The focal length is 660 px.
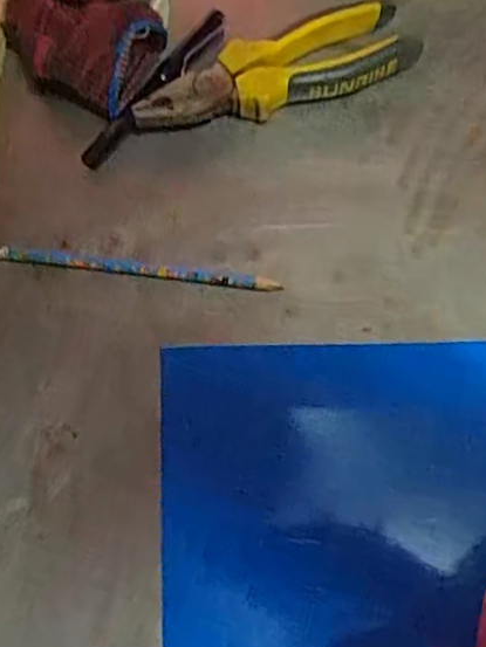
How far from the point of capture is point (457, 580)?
13.73 inches

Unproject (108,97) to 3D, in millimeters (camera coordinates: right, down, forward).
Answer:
(-84, -140, 421)

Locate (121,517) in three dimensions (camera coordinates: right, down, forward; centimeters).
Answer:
(-6.3, 10.1, 34.0)

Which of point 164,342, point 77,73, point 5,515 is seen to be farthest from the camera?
point 77,73

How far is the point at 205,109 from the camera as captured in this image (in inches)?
16.34

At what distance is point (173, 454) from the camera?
1.176ft

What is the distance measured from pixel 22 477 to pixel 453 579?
23.7 cm

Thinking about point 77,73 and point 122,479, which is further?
point 77,73

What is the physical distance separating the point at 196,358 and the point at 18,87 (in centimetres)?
21.8

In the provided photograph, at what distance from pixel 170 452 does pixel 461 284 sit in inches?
7.83

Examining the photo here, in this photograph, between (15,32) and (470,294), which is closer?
(470,294)

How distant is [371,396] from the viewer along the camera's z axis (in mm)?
378

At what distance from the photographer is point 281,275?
38.8cm

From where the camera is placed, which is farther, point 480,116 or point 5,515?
point 480,116

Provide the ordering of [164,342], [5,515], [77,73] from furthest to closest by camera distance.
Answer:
[77,73] > [164,342] > [5,515]

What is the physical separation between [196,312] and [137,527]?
4.82 inches

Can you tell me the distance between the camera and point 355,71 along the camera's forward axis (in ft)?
1.399

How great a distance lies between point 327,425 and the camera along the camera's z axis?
37.5 centimetres

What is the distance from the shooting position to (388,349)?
37.8 centimetres

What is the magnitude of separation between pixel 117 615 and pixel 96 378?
0.407 ft

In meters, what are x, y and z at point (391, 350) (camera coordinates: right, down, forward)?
(0.086, 0.016, 0.378)

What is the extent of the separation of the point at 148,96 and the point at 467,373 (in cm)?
25.9

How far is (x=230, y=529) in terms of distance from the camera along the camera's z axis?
0.351 meters
